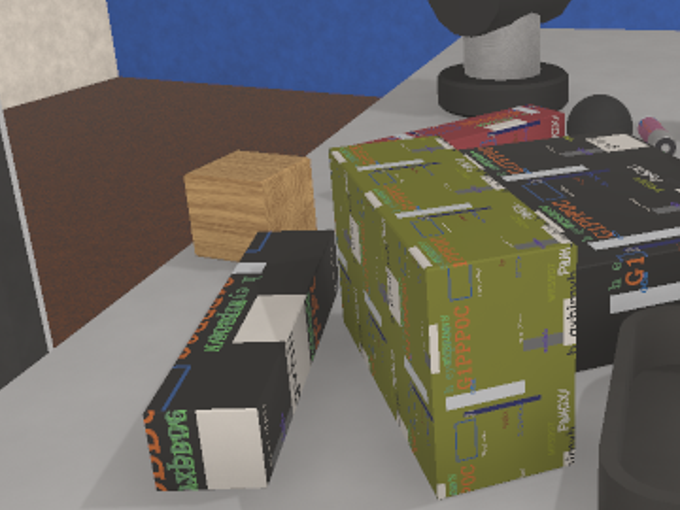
Q: Compute the depth of the cube seen at (248, 201) in camera coordinates.
[A] 14.9 cm [B] 61.6 cm [C] 30.3 cm
A: [B]
Q: distance from camera to the point at (263, 199)?
[A] 27.8 cm [B] 5.8 cm [C] 12.6 cm [D] 61.0 cm
A: [D]
Q: What's the range from the camera to the point at (431, 76)?
[A] 420.3 cm [B] 218.5 cm [C] 59.1 cm [D] 113.6 cm
A: [D]
Q: From where this photo was taken, how far away is the point at (373, 250)?
[A] 43.4 cm [B] 78.4 cm
A: [A]
Q: Has the point at (276, 272) got more than 100 cm of space between it and the camera?
[A] No [B] Yes
A: [A]
Q: What's the distance between the point at (263, 199) and the cube seen at (248, 201), in centimeters?
A: 1.1 cm
Q: Which of these is closer to the viewer: the point at (456, 203) or the point at (282, 203)?
[A] the point at (456, 203) [B] the point at (282, 203)
A: [A]
Q: What distance separates the point at (327, 291) from the camera?
[A] 55.0 cm [B] 110.9 cm [C] 27.2 cm [D] 223.8 cm
A: [A]
